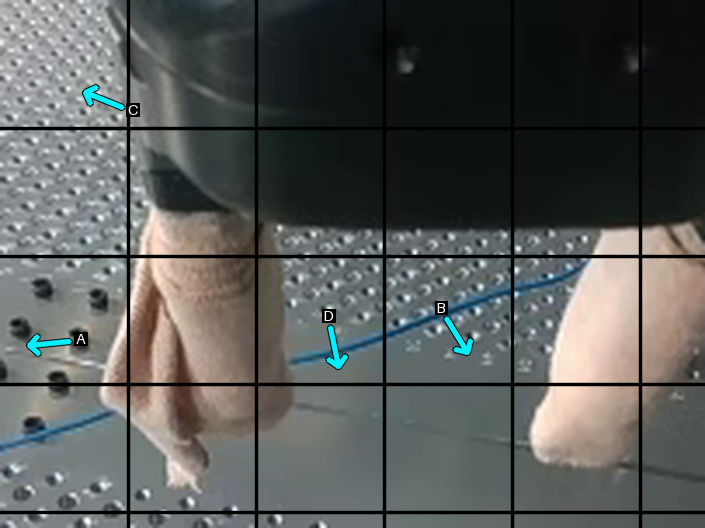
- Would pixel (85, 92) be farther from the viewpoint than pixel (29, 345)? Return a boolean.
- True
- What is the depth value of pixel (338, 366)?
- Approx. 0.537 m
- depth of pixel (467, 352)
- Approx. 0.554 m
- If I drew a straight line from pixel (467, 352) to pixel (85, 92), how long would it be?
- Approx. 0.318 m
